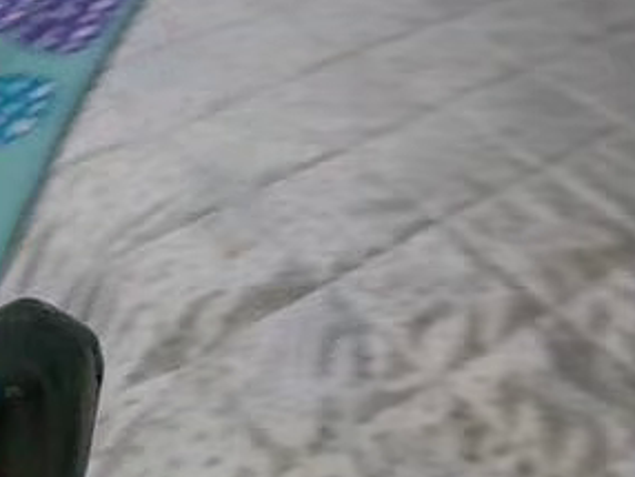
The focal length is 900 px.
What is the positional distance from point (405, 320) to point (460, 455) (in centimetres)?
10.2

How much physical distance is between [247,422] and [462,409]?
123 millimetres

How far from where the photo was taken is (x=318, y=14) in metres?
0.820

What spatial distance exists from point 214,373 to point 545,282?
0.737 feet

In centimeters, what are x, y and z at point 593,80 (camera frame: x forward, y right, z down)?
(76.6, 23.2, -13.1)

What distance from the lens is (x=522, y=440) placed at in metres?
0.496

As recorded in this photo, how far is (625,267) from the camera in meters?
0.603

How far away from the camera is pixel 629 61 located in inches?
31.24

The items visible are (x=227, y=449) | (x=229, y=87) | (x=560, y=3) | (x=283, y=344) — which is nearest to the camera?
(x=227, y=449)

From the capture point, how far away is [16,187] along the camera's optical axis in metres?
0.624

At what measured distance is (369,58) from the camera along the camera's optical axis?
77.4cm

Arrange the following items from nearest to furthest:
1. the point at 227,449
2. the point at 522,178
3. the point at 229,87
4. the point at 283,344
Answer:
1. the point at 227,449
2. the point at 283,344
3. the point at 522,178
4. the point at 229,87

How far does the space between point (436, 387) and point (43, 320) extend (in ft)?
1.457

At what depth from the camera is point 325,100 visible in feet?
2.378

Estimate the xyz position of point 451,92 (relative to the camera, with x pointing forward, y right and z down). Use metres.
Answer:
(0.744, 0.109, -0.118)

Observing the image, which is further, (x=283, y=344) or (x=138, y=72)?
(x=138, y=72)

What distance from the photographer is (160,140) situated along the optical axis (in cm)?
67.7

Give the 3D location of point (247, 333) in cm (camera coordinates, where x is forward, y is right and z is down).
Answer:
(54.6, -4.2, 5.8)

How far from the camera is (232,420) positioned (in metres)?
0.499

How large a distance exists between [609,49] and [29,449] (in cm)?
80.0

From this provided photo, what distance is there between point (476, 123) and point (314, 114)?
127mm

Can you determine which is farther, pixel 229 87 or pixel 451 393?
pixel 229 87

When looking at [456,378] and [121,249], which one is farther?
[121,249]
